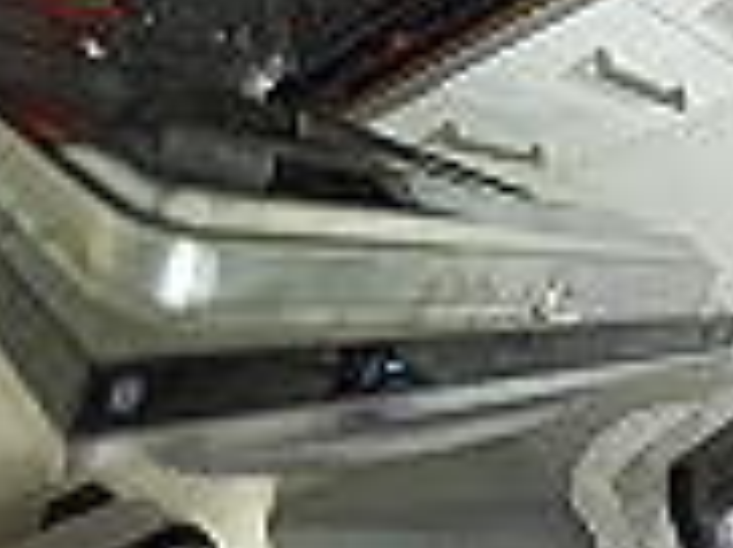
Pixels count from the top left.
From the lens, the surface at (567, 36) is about 0.87 metres away.
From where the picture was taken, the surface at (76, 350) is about 0.25 metres away.
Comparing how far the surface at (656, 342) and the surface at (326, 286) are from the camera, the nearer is the surface at (326, 286).
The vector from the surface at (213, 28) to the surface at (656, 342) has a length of 0.79 metres.
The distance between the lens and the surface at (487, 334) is 0.40 metres.
